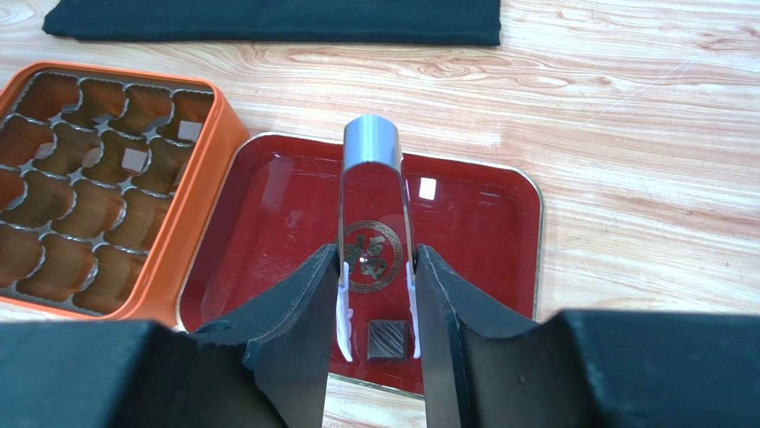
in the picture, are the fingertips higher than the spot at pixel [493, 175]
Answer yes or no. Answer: No.
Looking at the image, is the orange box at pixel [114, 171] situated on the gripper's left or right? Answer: Left, judging by the image.
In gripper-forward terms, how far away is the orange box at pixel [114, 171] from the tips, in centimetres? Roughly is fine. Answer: 13cm or so.
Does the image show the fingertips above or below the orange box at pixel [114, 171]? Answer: The fingertips appear below the orange box at pixel [114, 171] in the image.
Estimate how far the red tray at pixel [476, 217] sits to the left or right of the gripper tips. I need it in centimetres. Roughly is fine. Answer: Probably 8cm right.
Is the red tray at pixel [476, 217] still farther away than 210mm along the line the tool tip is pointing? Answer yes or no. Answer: No.
